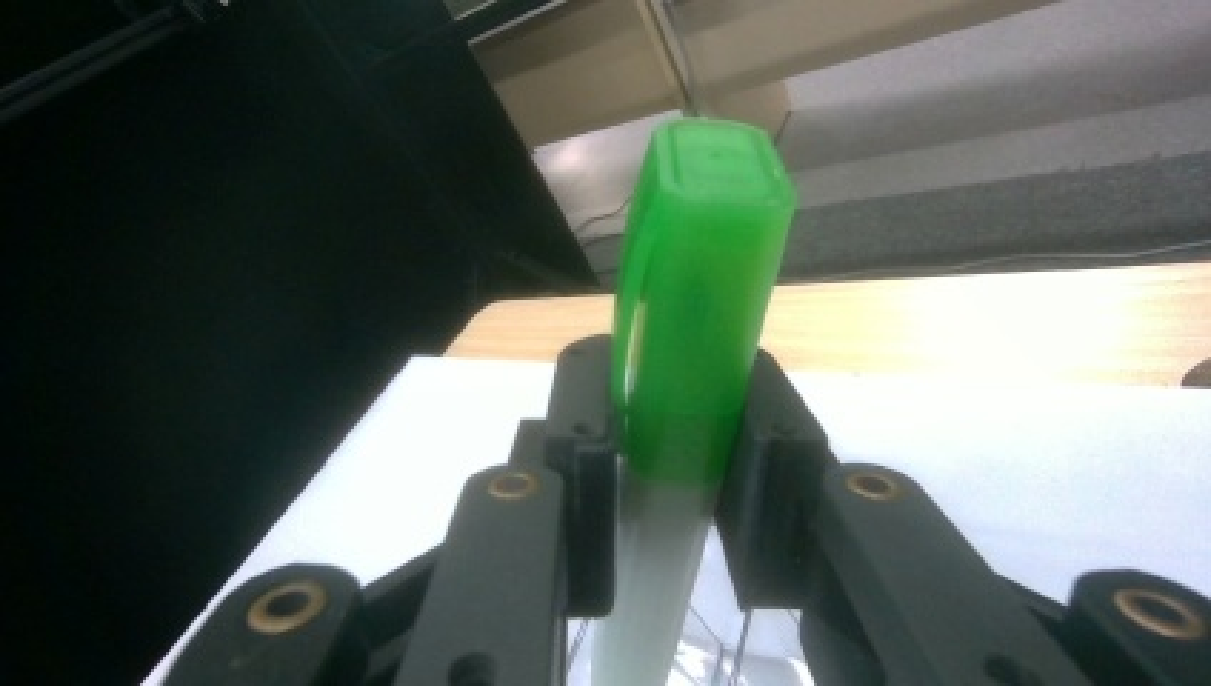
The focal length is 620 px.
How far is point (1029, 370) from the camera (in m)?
0.304
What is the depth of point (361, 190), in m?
1.324
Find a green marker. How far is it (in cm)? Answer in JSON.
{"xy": [712, 207], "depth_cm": 6.8}
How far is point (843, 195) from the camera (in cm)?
166.2
